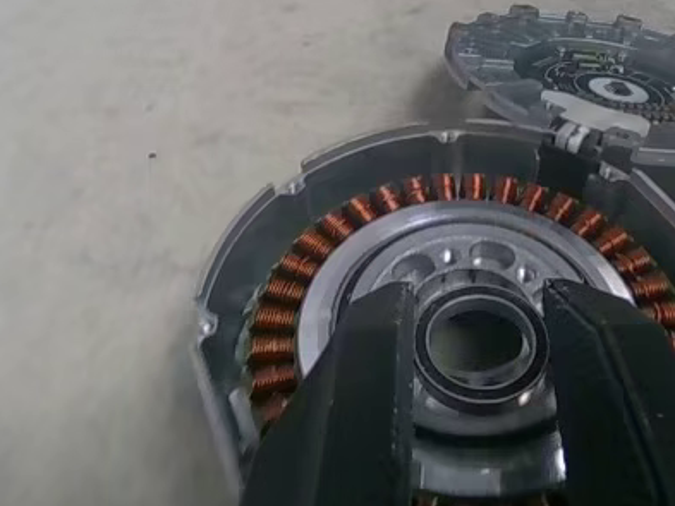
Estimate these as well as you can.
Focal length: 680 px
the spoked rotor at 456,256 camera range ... 125 mm
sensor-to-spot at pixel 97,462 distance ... 127 mm
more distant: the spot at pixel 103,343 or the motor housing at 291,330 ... The spot at pixel 103,343
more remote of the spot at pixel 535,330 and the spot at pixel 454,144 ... The spot at pixel 454,144
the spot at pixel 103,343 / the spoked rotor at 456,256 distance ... 73 mm
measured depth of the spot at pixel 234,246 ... 134 mm
